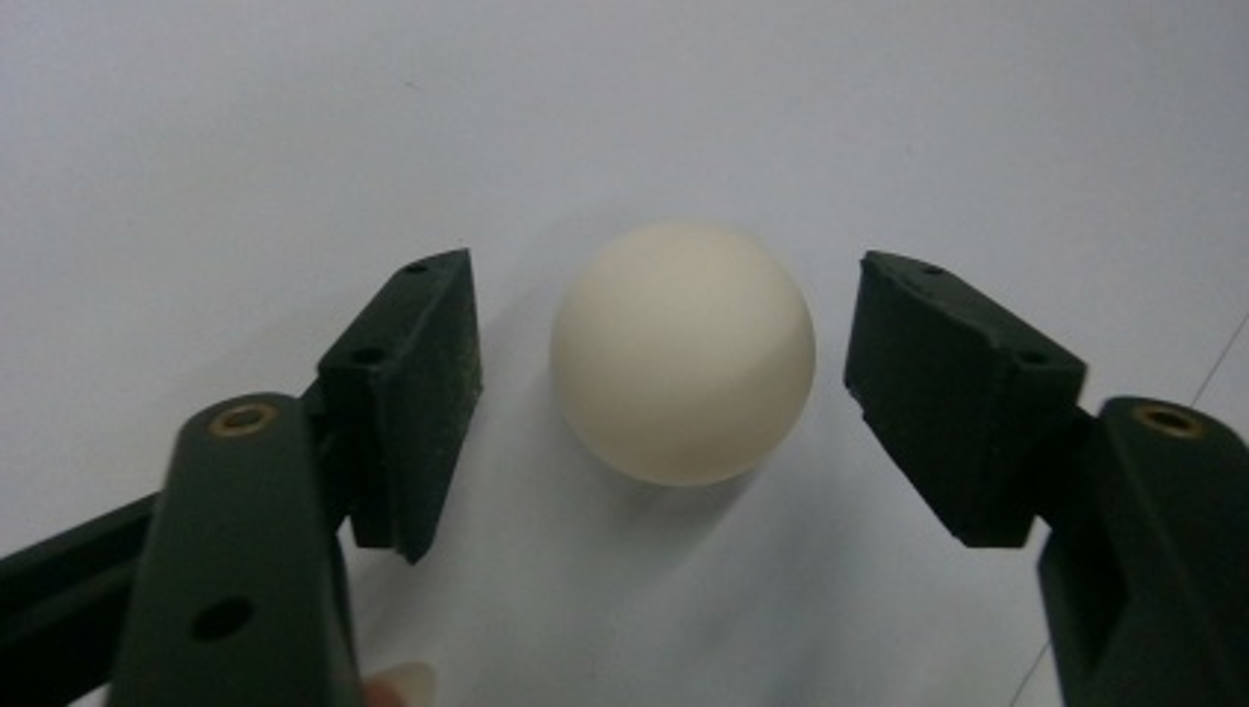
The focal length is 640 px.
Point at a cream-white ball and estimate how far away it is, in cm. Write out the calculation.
Pixel: (681, 354)
Opposite edges: (552, 353), (814, 353)
Size in the image = 814 − 552 = 262 px
Actual size ≈ 3.8 cm
Depth = focal length × actual size / size in the image = 640 × 3.8 / 262 = 9.3 cm
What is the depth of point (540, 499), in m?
0.107
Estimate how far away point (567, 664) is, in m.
0.099
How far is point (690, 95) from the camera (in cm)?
14.2
